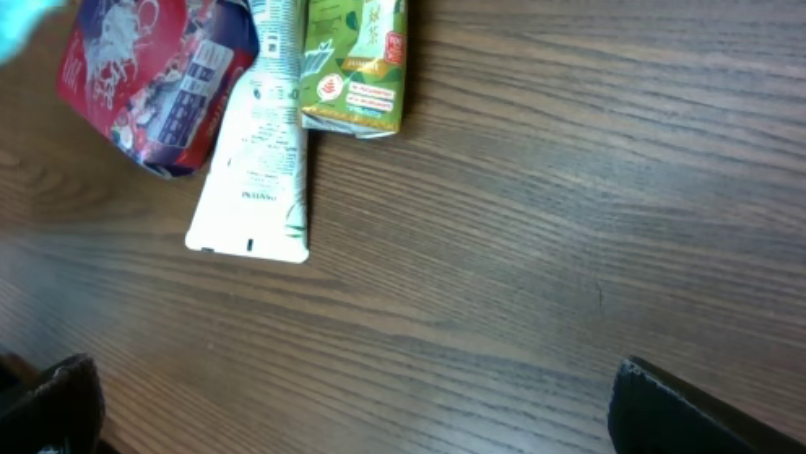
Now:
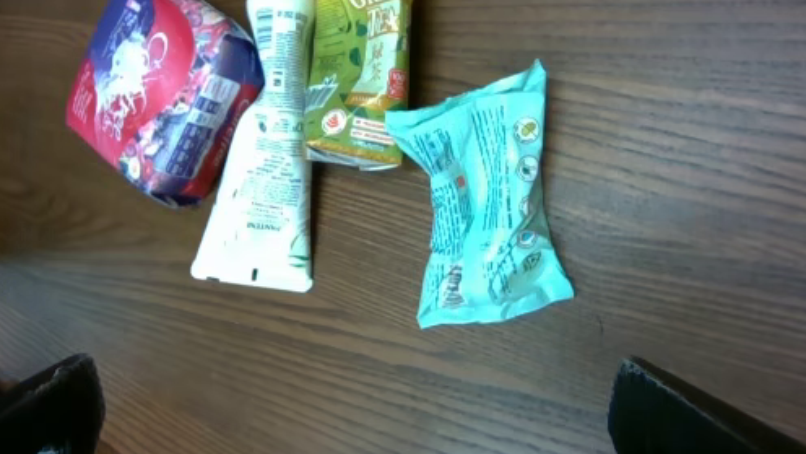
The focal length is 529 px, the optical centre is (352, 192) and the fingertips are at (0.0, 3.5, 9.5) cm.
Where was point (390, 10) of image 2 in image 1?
out of view
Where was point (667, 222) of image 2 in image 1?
[669, 188]
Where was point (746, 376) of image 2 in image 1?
[745, 342]
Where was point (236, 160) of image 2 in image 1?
[230, 128]
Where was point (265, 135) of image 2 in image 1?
[260, 103]
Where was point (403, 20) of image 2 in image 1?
out of view
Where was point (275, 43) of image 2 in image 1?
[269, 7]
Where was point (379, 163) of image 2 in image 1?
[376, 130]
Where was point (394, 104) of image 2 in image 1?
[391, 69]
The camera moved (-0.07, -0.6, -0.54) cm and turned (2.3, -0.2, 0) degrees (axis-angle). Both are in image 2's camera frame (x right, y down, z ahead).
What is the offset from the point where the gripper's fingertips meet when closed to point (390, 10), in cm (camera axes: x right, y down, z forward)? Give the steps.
Match in image 1: out of view, so can't triangulate
Estimated depth ~ 27.9 cm
Right of the camera = (x - centre x) * depth / focal length = (390 - 352) * 27.9 / 529 = 2.0 cm
Down from the camera = (y - centre y) * depth / focal length = (10 - 192) * 27.9 / 529 = -9.6 cm
From the fingertips = (right, down, depth) - fingertips = (2.0, -9.6, 27.9) - (0.0, 3.5, 9.5) = (2.0, -13.1, 18.4) cm
Between the fingers? no
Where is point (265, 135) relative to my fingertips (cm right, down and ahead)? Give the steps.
Match in image 1: (260, 103)
Lens distortion: small, but the parallax is too slight for a reliable depth
Estimated depth ~ 32.2 cm
Right of the camera = (x - centre x) * depth / focal length = (265 - 352) * 32.2 / 529 = -5.3 cm
Down from the camera = (y - centre y) * depth / focal length = (135 - 192) * 32.2 / 529 = -3.5 cm
From the fingertips = (right, down, depth) - fingertips = (-5.3, -3.5, 32.2) - (0.0, 3.5, 9.5) = (-5.3, -7.0, 22.7) cm
Between the fingers? no
